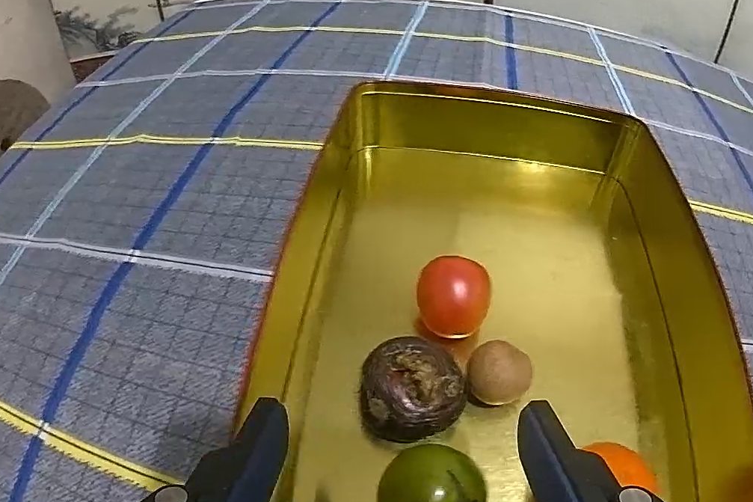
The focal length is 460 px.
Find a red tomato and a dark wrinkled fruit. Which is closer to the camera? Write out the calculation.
Red tomato: at (453, 297), depth ≈ 18.0 cm
Dark wrinkled fruit: at (412, 390), depth ≈ 15.6 cm
Depths: 15.6 < 18.0
Answer: dark wrinkled fruit
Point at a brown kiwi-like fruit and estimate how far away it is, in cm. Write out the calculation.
Location: (500, 372)
Opposite edges: (466, 373), (532, 373)
Span in pixels = 532 − 466 = 66 px
True span ≈ 2.5 cm
Distance from the camera = focal length × true span / span in pixels = 460 × 2.5 / 66 = 17.4 cm
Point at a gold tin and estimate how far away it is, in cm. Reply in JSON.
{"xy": [309, 245], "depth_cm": 19.7}
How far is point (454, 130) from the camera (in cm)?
26.3
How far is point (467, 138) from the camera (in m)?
0.266
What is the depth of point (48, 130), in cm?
32.0
